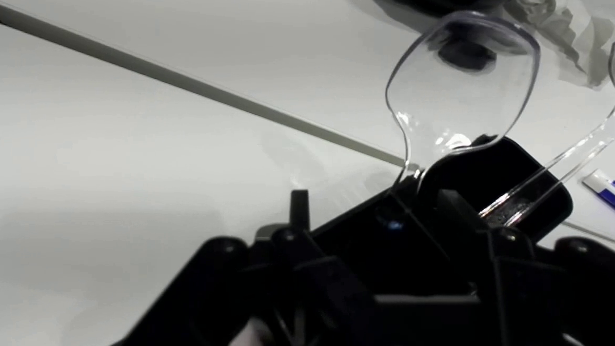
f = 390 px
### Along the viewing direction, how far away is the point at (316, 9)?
50.8 centimetres

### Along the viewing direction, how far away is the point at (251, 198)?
31.3 centimetres

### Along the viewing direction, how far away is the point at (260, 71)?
41.1 centimetres

